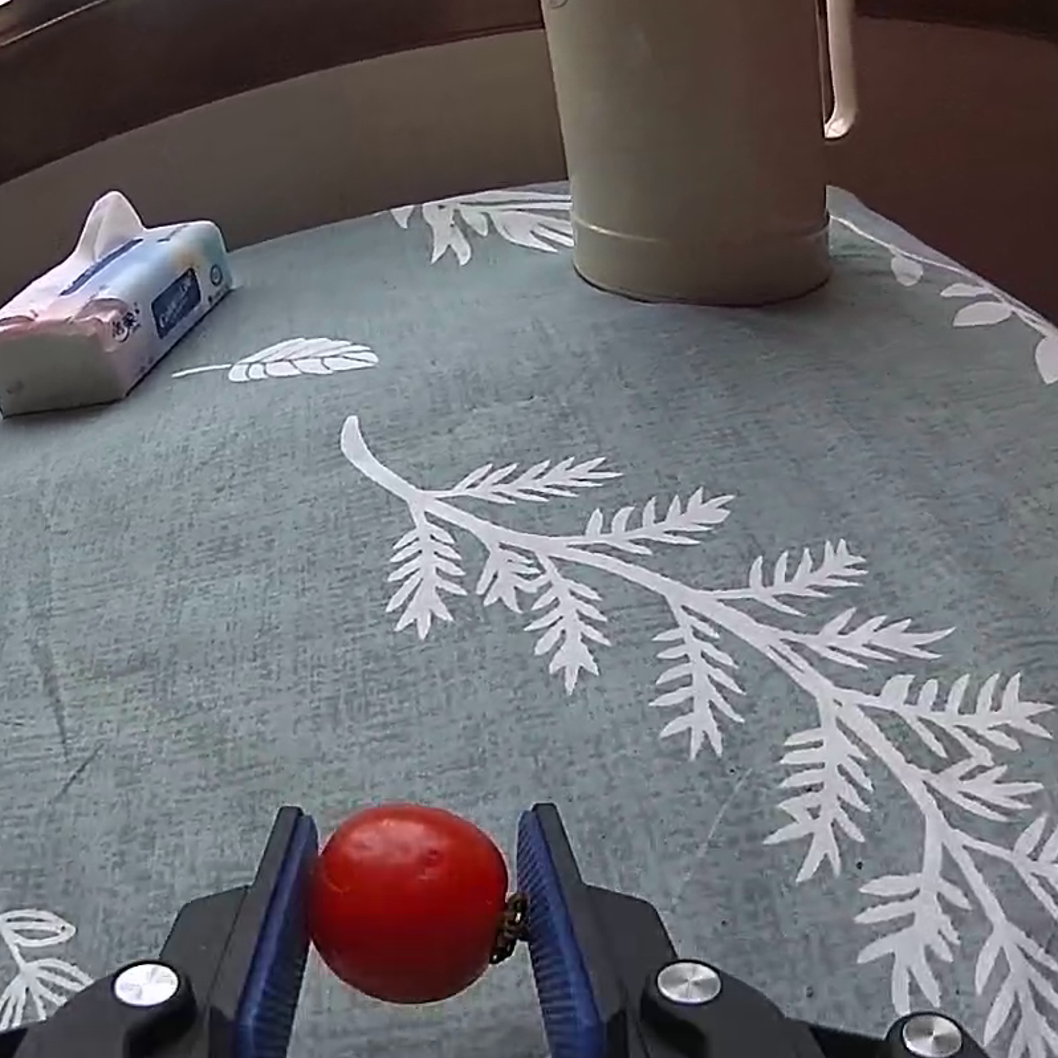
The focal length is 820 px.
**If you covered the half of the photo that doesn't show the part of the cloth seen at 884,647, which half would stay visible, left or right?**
Right.

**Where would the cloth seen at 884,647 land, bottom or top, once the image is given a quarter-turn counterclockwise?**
Top.

